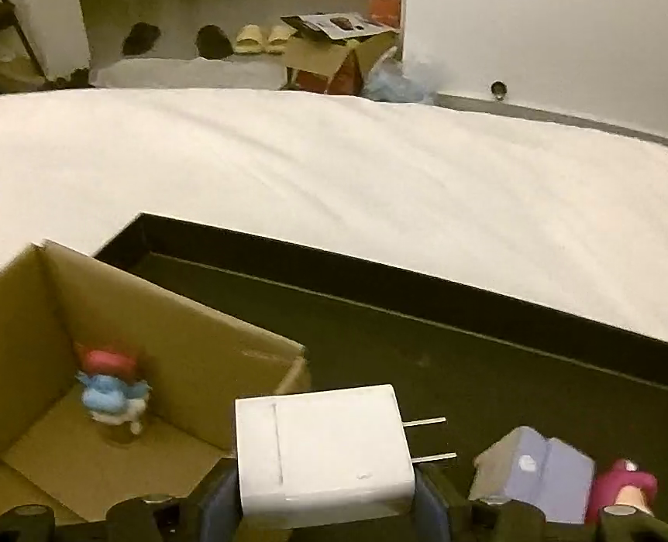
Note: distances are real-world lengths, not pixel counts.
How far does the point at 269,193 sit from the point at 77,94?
34.8 centimetres

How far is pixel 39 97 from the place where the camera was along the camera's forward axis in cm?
64.7

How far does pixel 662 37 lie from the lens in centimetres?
119.4

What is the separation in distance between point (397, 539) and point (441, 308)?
14.9 centimetres

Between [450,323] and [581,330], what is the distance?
0.268ft

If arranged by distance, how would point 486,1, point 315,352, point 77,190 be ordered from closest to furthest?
point 315,352 → point 77,190 → point 486,1

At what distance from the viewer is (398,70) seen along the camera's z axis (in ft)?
4.562

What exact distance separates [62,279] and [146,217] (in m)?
0.150

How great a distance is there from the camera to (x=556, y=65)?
4.428ft

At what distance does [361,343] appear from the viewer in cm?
34.6

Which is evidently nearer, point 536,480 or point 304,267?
point 536,480

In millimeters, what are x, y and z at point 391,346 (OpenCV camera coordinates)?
(35, 45, 343)

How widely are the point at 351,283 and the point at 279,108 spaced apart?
0.283 meters

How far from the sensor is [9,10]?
138.7cm

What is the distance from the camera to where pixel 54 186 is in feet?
1.620

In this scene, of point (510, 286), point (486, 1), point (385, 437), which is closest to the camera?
point (385, 437)

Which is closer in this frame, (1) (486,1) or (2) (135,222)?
(2) (135,222)

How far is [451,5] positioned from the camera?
132.0 centimetres

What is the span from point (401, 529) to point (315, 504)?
157 mm

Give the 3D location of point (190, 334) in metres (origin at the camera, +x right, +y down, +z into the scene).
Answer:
(-0.061, 0.027, 0.239)

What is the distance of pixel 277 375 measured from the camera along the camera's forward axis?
8.78 inches

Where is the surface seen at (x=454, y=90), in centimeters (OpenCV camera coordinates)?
(32.2, -49.1, 147.4)

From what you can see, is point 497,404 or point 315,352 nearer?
point 497,404
